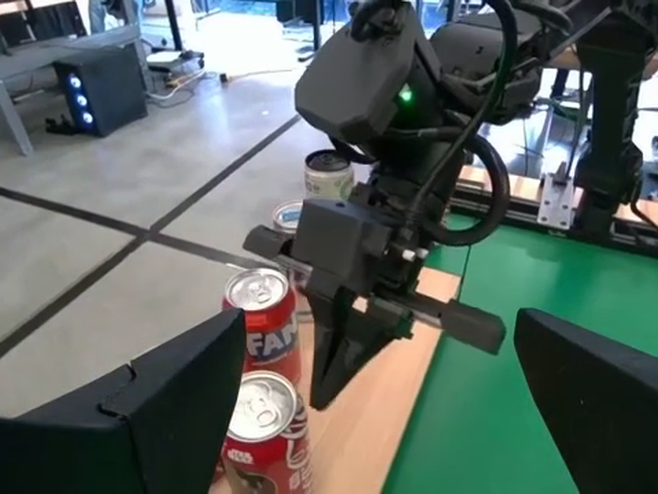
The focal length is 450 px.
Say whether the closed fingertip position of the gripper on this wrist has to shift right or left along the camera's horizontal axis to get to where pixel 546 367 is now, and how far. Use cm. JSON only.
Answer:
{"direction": "right", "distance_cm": 3.3}

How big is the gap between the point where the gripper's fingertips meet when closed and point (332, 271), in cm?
15.8

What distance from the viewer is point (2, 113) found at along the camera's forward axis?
2.706 m

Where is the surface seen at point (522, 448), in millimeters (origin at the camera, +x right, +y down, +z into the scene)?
(199, 206, 444)

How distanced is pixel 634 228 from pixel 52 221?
240.9cm

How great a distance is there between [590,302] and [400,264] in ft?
1.561

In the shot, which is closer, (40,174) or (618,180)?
(618,180)

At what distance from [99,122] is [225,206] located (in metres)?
1.343

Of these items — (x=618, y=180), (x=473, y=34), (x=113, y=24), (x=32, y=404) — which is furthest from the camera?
(x=113, y=24)

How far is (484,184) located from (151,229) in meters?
1.711

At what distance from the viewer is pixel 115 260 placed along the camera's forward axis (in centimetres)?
195.8

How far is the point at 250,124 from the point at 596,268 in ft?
9.313

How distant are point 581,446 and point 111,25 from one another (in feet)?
13.563

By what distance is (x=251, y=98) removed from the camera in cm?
360.6

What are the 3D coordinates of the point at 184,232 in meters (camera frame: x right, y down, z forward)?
(-0.680, -0.068, 2.105)

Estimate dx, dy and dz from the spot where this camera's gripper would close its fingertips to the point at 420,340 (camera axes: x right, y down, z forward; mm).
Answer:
(92, 87, 396)

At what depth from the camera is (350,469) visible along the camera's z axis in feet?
1.265

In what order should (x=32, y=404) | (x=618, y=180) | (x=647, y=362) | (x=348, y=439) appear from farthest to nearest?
(x=32, y=404) > (x=618, y=180) > (x=348, y=439) > (x=647, y=362)

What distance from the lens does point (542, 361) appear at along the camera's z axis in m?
0.093

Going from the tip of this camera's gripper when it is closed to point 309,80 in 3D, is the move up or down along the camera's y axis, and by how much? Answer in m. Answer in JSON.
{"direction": "up", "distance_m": 0.115}

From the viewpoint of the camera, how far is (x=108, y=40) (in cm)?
317.5

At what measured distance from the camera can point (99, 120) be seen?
116.34 inches

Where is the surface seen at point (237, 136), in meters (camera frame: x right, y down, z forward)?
(-0.613, -0.743, 3.006)

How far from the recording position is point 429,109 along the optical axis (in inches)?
10.30

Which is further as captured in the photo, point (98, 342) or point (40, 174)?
point (40, 174)

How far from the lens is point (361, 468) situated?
0.387 metres

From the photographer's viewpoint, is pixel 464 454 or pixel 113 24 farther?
pixel 113 24
